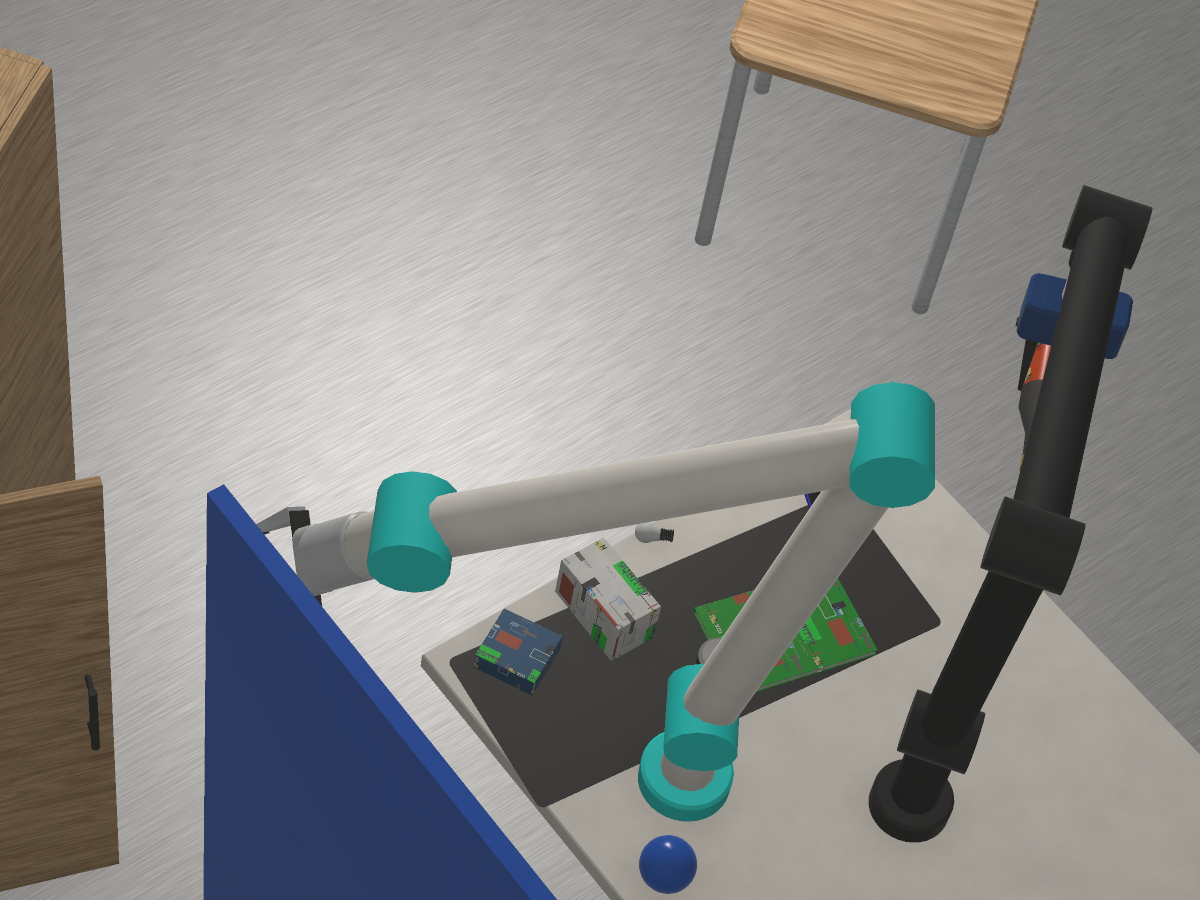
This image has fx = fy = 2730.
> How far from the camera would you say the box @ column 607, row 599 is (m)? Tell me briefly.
Maybe 3.28m.
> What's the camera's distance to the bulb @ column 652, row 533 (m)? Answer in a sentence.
I'd estimate 3.41m.
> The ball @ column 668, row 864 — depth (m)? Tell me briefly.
Looks like 3.09m.
